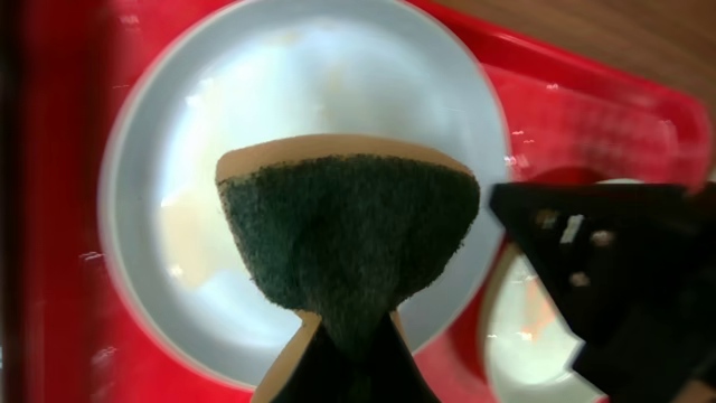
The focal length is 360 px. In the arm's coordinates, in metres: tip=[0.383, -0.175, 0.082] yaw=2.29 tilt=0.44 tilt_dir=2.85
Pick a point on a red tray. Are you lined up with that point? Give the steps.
Red tray: at (595, 119)
Where the gripper would land: (287, 232)
Error right in the picture ≈ 0.203 m
Error up in the picture ≈ 0.057 m
Picture right, in the arm's axes = (cos(yaw), sin(yaw)) = (cos(2.29), sin(2.29)) = (-0.659, 0.752)
Picture up, in the arm's axes = (-sin(yaw), cos(yaw)) = (-0.752, -0.659)
Move = error right × picture right + error up × picture up = 0.203 × (-0.659, 0.752) + 0.057 × (-0.752, -0.659) = (-0.177, 0.115) m
New position = tip + move = (0.383, -0.175) + (-0.177, 0.115) = (0.206, -0.060) m
Length of the move = √((-0.177)² + 0.115²) = 0.211 m
Lined up (within 0.02 m)? 0.211 ≥ 0.02, so no
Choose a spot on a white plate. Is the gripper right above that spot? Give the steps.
White plate: at (292, 67)
Where the gripper would land: (287, 232)
Error right in the picture ≈ 0.004 m
Error up in the picture ≈ 0.075 m
Picture right, in the arm's axes = (cos(yaw), sin(yaw)) = (cos(2.29), sin(2.29)) = (-0.659, 0.752)
Picture up, in the arm's axes = (-sin(yaw), cos(yaw)) = (-0.752, -0.659)
Move = error right × picture right + error up × picture up = 0.004 × (-0.659, 0.752) + 0.075 × (-0.752, -0.659) = (-0.059, -0.046) m
New position = tip + move = (0.383, -0.175) + (-0.059, -0.046) = (0.324, -0.221) m
Length of the move = √((-0.059)² + (-0.046)²) = 0.075 m
Lined up (within 0.02 m)? 0.075 ≥ 0.02, so no
